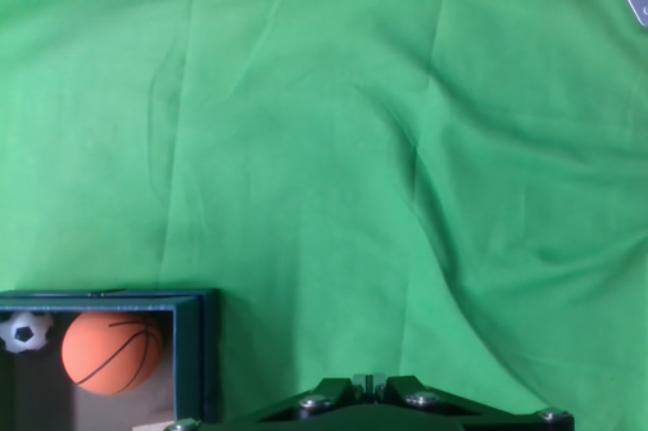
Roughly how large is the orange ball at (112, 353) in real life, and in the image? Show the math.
Actual span ≈ 4.9 cm
Opposite edges: (112, 313), (112, 394)
Span in the image = 394 - 313 = 81 px
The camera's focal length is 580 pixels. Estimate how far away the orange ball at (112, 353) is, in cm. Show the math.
Depth = focal length · actual span / span in the image = 580 · 4.9 / 81 = 35.1 cm
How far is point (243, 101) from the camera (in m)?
0.426
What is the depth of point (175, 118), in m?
0.425
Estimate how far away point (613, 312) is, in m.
0.425
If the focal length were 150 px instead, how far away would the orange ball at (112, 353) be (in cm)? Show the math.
Depth = focal length · actual span / span in the image = 150 · 4.9 / 81 = 9.1 cm
